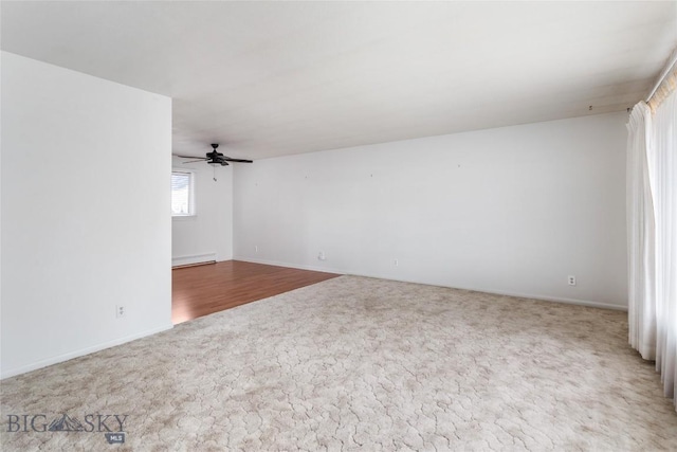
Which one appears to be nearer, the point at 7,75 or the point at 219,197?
the point at 7,75

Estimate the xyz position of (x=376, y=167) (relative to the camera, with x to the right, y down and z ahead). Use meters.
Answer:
(0.70, -1.09, 6.08)

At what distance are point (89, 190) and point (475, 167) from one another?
488 cm

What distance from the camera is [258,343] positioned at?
3115 mm

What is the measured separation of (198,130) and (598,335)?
562cm

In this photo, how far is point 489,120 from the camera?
441 cm

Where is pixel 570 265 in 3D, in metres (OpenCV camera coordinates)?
(3.14, 0.53, 4.39)

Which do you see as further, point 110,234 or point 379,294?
point 379,294

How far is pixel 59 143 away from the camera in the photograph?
270cm

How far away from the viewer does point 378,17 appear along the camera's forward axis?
2008 millimetres

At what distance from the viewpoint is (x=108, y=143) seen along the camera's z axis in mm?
2992

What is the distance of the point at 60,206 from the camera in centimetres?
271

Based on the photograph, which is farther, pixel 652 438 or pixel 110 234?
pixel 110 234

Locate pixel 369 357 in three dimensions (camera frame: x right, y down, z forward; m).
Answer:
(0.27, 1.14, 2.83)

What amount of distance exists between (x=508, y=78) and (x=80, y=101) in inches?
150

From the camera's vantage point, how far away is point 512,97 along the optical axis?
351 centimetres

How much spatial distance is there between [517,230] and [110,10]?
504 cm

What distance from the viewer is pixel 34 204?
2572 mm

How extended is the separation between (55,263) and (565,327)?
491cm

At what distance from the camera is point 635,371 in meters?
2.54

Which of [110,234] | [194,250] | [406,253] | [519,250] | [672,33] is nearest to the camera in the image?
[672,33]

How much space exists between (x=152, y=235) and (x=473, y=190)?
4.43 m

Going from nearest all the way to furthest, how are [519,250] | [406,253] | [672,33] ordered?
[672,33]
[519,250]
[406,253]
